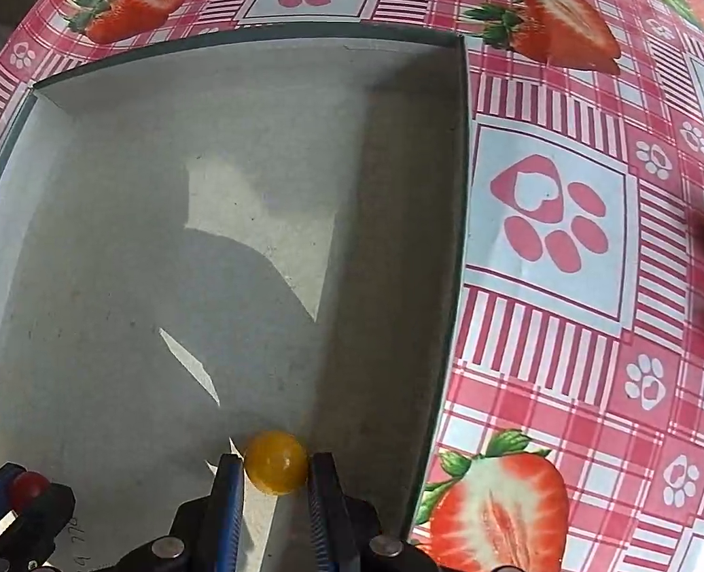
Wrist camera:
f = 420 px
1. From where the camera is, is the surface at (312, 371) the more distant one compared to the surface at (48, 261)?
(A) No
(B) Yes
A
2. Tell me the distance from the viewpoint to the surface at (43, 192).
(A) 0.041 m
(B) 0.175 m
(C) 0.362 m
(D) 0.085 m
B
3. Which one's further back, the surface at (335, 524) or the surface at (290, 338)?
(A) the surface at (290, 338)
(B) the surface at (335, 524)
A
